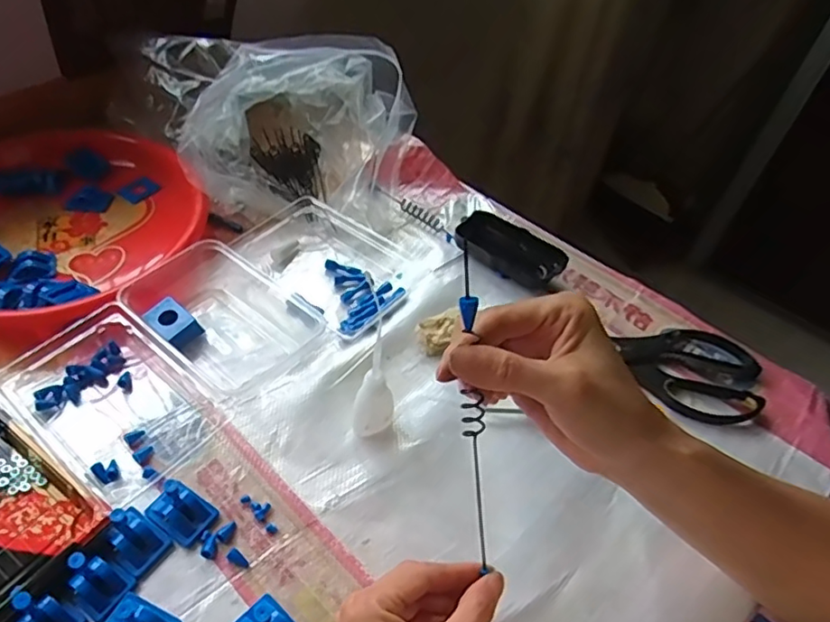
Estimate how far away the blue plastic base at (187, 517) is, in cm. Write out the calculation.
Edges: (158, 495), (209, 532)
Actual size ≈ 4.3 cm
Size in pixels = √((209 − 158)² + (532 − 495)²) = 63 px
Focal length ≈ 590 px
Distance from the camera = focal length × actual size ÷ size in pixels = 590 × 4.3 ÷ 63 = 40.3 cm
